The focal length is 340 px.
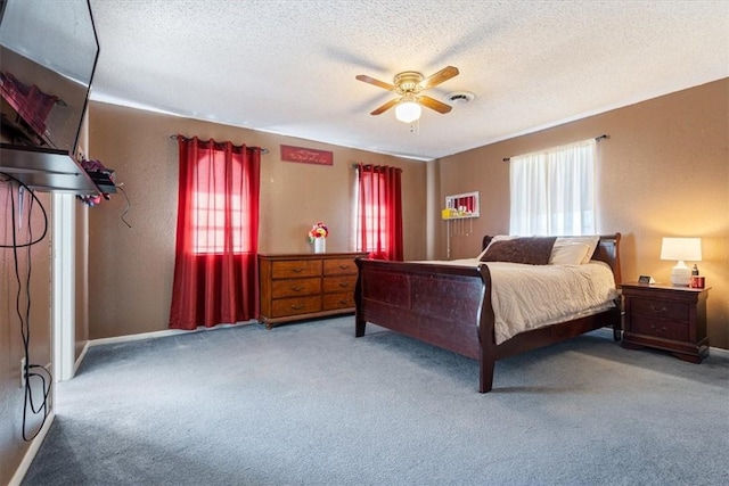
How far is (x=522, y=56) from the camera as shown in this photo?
2.69 metres

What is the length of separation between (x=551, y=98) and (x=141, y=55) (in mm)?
3733

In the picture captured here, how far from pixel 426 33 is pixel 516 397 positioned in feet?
8.29

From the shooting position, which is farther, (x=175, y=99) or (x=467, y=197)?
(x=467, y=197)

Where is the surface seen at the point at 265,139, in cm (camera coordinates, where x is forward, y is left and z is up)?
(454, 130, 137)

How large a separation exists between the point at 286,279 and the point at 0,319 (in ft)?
9.44

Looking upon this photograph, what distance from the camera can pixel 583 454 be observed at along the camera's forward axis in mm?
1642

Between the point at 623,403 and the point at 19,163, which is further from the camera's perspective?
the point at 623,403

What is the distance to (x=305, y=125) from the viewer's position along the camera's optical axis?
4328 mm

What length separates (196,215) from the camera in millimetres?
3965

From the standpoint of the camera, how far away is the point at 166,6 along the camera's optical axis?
212 cm

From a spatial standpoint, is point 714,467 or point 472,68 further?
point 472,68

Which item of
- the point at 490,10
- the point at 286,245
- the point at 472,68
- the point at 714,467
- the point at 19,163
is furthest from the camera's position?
the point at 286,245

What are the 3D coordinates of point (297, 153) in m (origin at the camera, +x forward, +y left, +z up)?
(4.80, 0.93, 1.25)

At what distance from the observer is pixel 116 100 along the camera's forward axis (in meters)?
3.54

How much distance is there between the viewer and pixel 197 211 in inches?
156

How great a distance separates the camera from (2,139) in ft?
3.92

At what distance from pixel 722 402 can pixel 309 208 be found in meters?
4.35

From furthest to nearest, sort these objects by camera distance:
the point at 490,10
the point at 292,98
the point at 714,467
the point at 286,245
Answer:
the point at 286,245, the point at 292,98, the point at 490,10, the point at 714,467

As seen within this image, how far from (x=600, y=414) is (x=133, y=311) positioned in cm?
422

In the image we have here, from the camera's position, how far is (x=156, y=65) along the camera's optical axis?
2836 mm

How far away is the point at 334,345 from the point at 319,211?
2.19m

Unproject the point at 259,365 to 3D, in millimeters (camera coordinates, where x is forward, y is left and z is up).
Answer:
(2859, 874, -1021)
